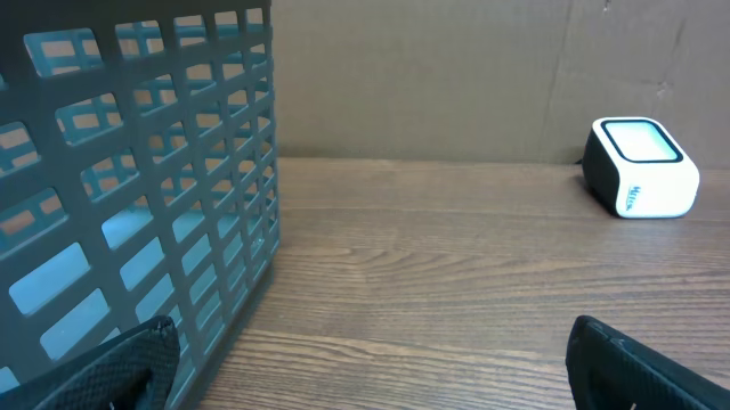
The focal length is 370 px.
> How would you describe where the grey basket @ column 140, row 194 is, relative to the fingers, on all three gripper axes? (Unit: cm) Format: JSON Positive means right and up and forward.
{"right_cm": -9.9, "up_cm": 0.6, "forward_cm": 7.7}
